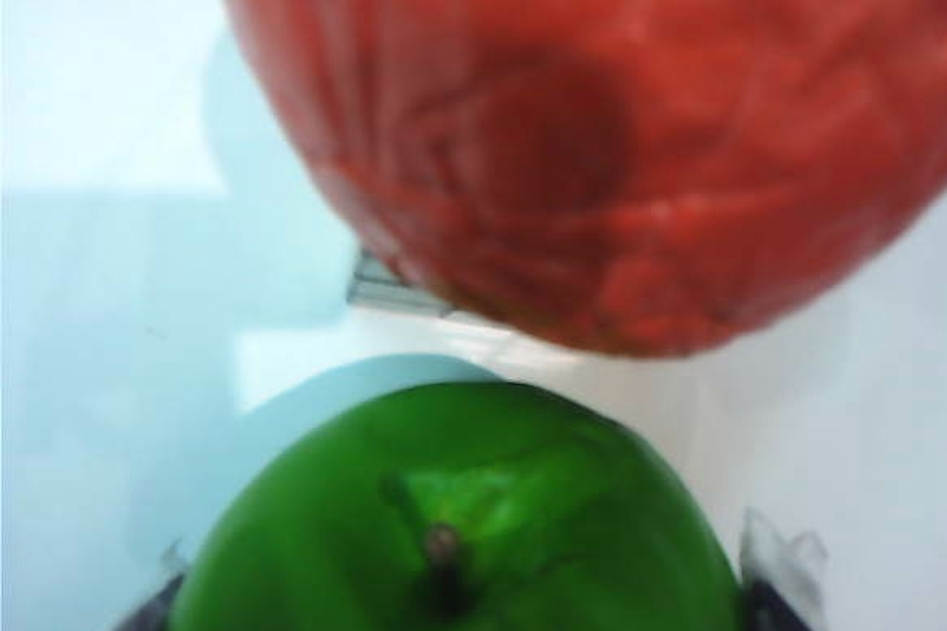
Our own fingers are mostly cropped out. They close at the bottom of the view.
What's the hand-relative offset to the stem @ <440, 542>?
0.1 inches left; 0.4 inches up; 0.1 inches forward
